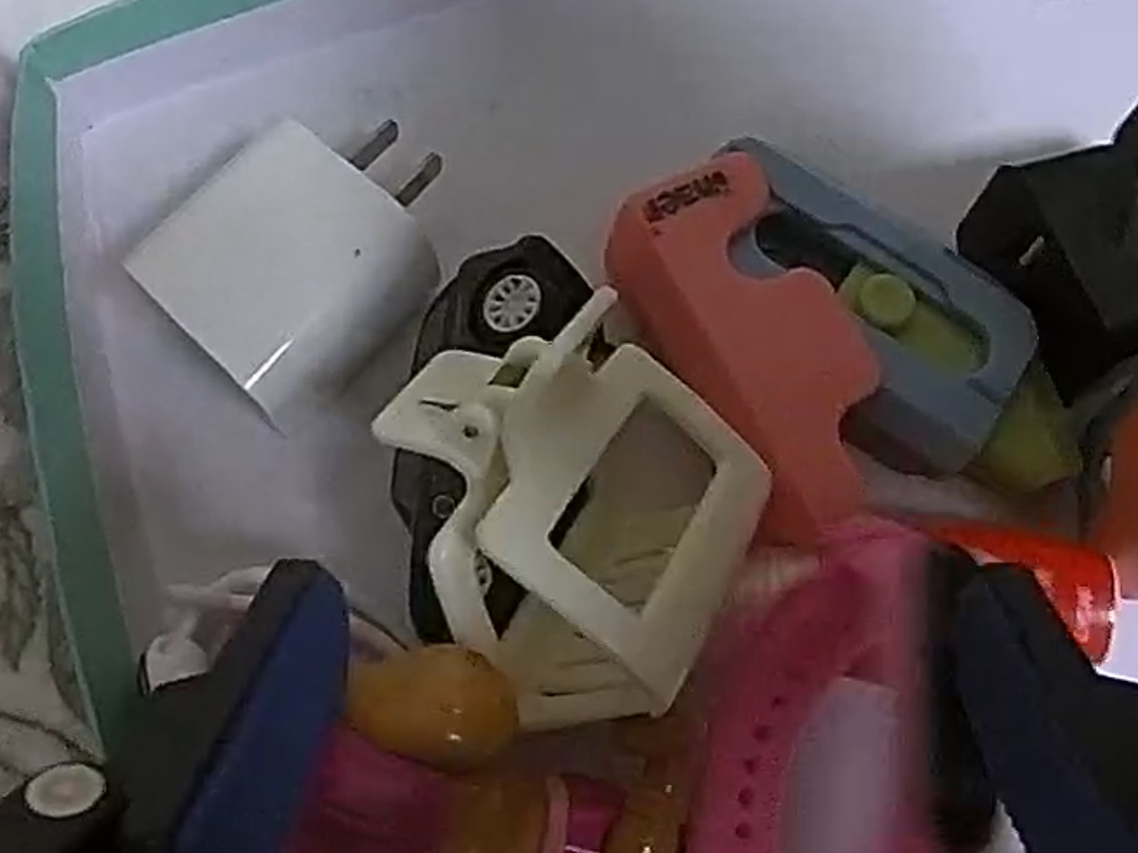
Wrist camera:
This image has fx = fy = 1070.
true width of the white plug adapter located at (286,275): 42 mm
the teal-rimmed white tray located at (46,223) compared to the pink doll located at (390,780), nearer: The pink doll
